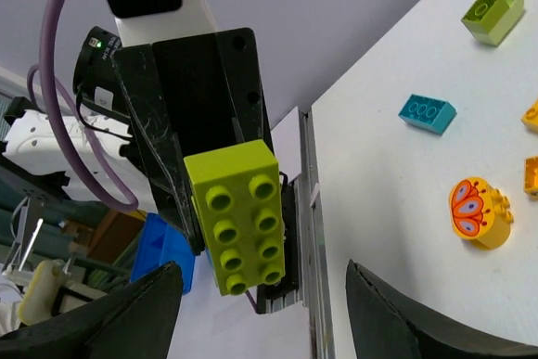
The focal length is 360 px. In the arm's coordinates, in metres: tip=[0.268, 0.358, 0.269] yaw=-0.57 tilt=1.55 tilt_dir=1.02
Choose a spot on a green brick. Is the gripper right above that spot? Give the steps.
Green brick: at (235, 180)
Going straight down, the gripper lands at: (264, 268)
Error right in the image: about 0.022 m (as if seen from straight overhead; perspective puts the point's pixel left of the landing spot)
Error up in the image: about 0.013 m
Image right, in the arm's axes = (cos(yaw), sin(yaw)) = (cos(-0.57), sin(-0.57)) = (0.842, -0.540)
Image up, in the arm's axes = (-sin(yaw), cos(yaw)) = (0.540, 0.842)
Move = error right * image right + error up * image up = 0.022 * (0.842, -0.540) + 0.013 * (0.540, 0.842) = (0.026, -0.001) m
New position = tip + move = (0.268, 0.358) + (0.026, -0.001) = (0.294, 0.357) m
Length of the move = sqrt(0.026^2 + (-0.001)^2) = 0.026 m
Lined up (within 0.02 m)? 0.026 >= 0.02, so no
